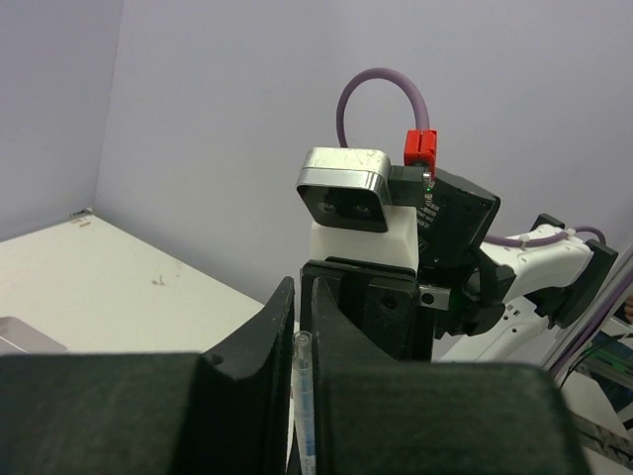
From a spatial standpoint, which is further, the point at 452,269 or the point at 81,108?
the point at 81,108

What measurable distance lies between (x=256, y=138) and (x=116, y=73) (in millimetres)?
340

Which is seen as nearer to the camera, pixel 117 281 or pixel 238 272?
pixel 117 281

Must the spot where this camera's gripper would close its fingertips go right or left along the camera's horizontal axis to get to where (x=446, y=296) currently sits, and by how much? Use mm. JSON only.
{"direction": "right", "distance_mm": 70}

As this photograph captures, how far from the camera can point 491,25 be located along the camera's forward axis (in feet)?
1.96

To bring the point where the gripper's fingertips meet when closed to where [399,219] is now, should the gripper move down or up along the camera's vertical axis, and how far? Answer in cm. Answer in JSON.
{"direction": "up", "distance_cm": 3.5}

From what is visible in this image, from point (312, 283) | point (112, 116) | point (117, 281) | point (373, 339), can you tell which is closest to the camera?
point (373, 339)

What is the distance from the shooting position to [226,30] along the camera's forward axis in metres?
0.71

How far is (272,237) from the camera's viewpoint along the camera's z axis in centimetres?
81.6

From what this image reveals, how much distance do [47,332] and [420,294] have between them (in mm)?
594

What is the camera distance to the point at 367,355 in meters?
0.08

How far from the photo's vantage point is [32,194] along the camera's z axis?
2.432 ft

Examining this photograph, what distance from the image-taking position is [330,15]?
25.86 inches

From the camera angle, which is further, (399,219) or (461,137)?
(461,137)

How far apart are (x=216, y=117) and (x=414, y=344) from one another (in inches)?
27.18

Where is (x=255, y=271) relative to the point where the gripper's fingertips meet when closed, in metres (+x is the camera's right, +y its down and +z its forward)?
(-0.140, 0.044, 0.703)

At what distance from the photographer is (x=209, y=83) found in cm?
75.4

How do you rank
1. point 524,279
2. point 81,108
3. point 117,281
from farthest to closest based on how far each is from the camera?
point 81,108
point 117,281
point 524,279

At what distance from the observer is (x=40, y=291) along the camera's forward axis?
2.037 ft

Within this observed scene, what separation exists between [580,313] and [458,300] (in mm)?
271

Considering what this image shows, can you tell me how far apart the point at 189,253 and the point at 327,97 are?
1.533 ft

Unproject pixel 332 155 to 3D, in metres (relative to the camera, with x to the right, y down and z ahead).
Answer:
(0.005, -0.039, 0.180)

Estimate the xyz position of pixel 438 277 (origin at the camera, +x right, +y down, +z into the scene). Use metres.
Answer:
(0.086, 0.027, 0.286)

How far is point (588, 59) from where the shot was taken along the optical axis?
0.57 metres

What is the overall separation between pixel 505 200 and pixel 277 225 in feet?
1.43

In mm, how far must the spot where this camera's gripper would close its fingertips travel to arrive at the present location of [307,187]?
57

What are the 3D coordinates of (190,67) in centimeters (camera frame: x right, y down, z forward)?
(-26.1, -34.0, 75.4)
